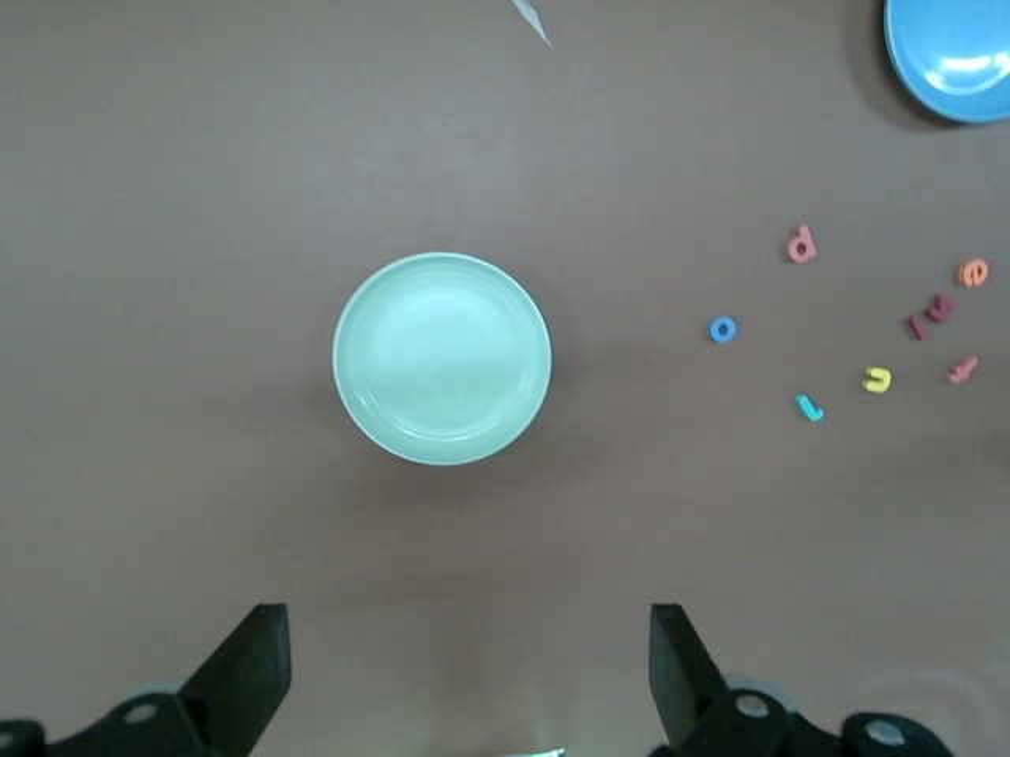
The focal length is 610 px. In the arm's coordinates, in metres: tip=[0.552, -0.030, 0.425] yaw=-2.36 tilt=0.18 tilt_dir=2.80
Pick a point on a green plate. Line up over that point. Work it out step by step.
Green plate: pixel (439, 343)
Spot straight below the gripper: (462, 339)
Gap right in the image ≈ -0.020 m
Gap up in the image ≈ -0.002 m
Image right, in the arm's axes = (cos(yaw), sin(yaw)) = (cos(-2.36), sin(-2.36)) = (-0.710, -0.704)
Image up, in the arm's axes = (-sin(yaw), cos(yaw)) = (0.704, -0.710)
Move = gap right * image right + gap up * image up = -0.020 * (-0.710, -0.704) + (-0.002) * (0.704, -0.710) = (0.013, 0.015) m
New position = tip + move = (0.552, -0.030) + (0.013, 0.015) = (0.565, -0.015) m
Length of the move = sqrt(0.013^2 + 0.015^2) = 0.01985 m
Lined up before the move (within 0.02 m)? 0.01985 < 0.02, so yes
